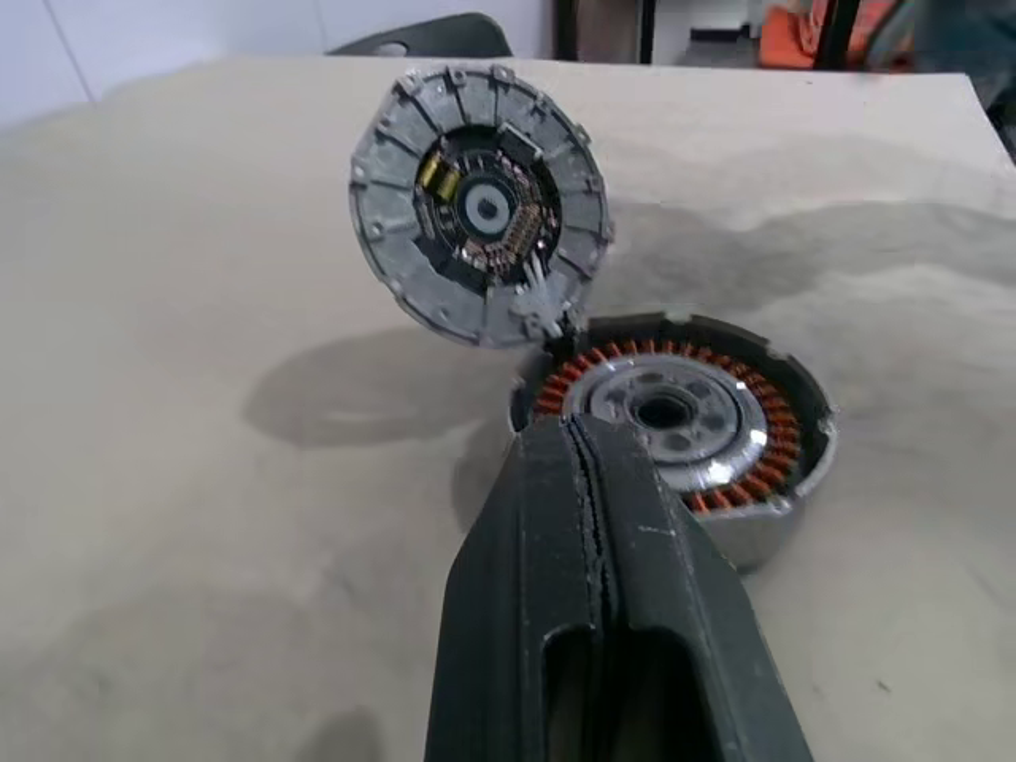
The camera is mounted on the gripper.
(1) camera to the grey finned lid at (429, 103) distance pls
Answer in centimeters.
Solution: I'd say 19.4 centimeters.
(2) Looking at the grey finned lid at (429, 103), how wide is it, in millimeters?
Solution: 87 millimeters or so.
